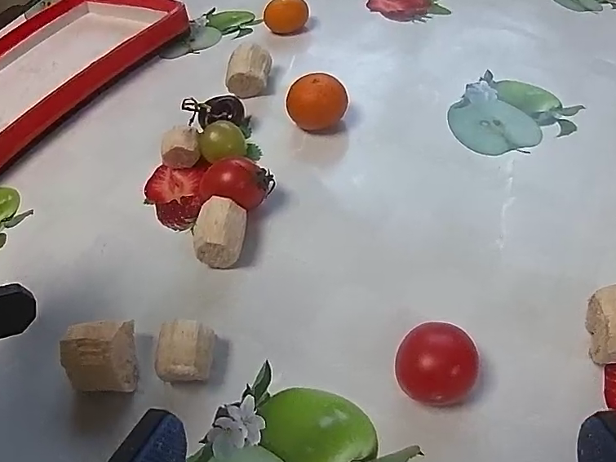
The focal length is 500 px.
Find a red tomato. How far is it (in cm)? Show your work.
Position in the image: (438, 361)
Endpoints: (395, 363), (479, 363)
Apparent span = 479 - 395 = 84 px
Actual span ≈ 3.2 cm
Distance from the camera = focal length * actual span / apparent span = 500 * 3.2 / 84 = 19.0 cm
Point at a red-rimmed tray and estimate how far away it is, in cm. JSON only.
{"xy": [52, 63], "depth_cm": 37.0}
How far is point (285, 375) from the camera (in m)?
0.20
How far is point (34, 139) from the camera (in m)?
0.30
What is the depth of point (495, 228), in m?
0.25
